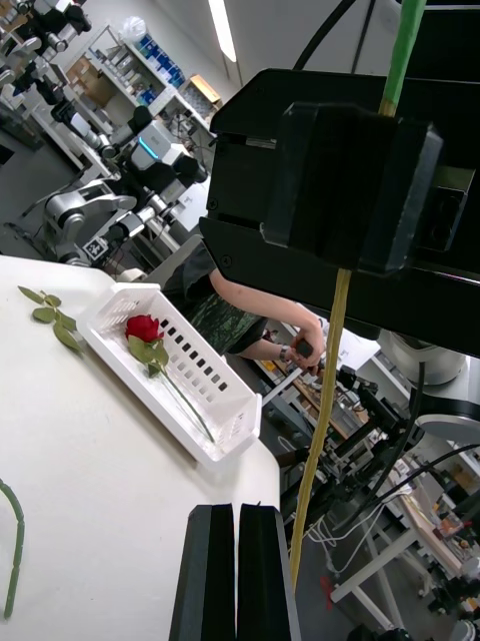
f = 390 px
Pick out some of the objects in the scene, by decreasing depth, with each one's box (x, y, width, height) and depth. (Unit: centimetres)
cardboard box: [67, 57, 50, 51]; 573.6 cm
blue storage bin: [170, 64, 15, 24]; 573.3 cm
cardboard box: [189, 74, 31, 30]; 570.7 cm
blue storage bin: [157, 50, 14, 21]; 568.9 cm
metal shelving unit: [70, 25, 145, 113]; 567.8 cm
blue storage bin: [145, 40, 13, 19]; 565.8 cm
blue storage bin: [134, 34, 17, 22]; 560.1 cm
white plastic basket: [77, 283, 184, 186]; 89.8 cm
red rose: [125, 315, 39, 28]; 81.2 cm
green leaf sprig: [128, 336, 87, 107]; 80.6 cm
green leaf sprig: [18, 286, 65, 67]; 67.2 cm

